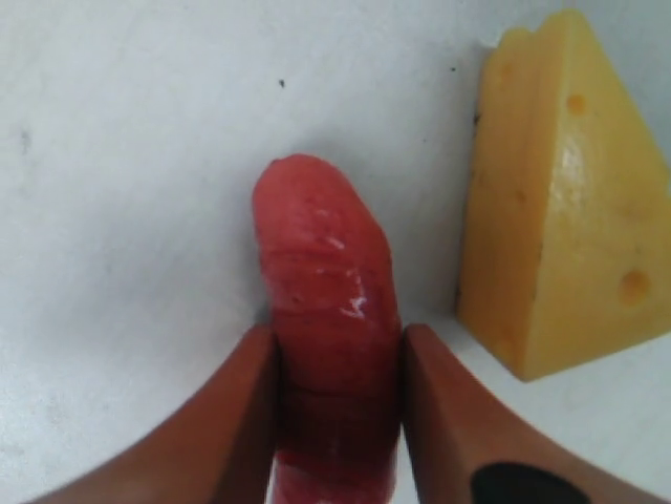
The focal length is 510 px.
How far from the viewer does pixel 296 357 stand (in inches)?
3.98

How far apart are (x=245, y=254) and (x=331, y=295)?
29mm

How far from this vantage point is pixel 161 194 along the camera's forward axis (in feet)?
0.37

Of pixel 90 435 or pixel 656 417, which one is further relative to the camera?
pixel 656 417

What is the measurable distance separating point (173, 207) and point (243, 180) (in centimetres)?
1.6

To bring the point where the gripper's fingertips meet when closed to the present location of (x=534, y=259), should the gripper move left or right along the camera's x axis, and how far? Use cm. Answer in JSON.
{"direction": "right", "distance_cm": 3.6}

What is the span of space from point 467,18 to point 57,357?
11.8cm

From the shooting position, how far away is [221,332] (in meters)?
0.12

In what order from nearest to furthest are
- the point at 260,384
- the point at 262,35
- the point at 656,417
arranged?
the point at 260,384
the point at 262,35
the point at 656,417

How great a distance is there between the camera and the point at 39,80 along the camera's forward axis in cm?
10.4

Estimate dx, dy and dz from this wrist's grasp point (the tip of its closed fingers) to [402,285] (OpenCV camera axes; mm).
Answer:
(15, -18, 6)

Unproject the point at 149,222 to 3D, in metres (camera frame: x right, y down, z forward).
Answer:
(-0.040, -0.001, 0.112)

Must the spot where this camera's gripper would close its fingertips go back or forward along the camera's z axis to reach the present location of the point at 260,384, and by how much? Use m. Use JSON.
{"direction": "back", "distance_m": 0.030}

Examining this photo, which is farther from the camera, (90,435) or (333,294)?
(90,435)

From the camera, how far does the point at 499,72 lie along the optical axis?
0.11 metres

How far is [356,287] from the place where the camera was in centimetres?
9.7

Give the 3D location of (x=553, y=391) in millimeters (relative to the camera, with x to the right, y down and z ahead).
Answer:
(59, 43, 139)

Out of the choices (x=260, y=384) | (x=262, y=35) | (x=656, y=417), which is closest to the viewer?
(x=260, y=384)

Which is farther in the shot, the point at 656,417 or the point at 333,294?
the point at 656,417

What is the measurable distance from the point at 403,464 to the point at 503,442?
0.050 ft

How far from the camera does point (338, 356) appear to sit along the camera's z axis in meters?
0.10

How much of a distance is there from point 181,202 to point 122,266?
0.02 metres

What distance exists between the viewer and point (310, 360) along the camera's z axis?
99 millimetres

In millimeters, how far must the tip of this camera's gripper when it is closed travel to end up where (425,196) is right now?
44

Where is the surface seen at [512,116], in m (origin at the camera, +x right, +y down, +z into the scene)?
(0.037, -0.023, 0.107)

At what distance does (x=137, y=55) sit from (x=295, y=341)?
6.6cm

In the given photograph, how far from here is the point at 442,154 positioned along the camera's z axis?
0.401 ft
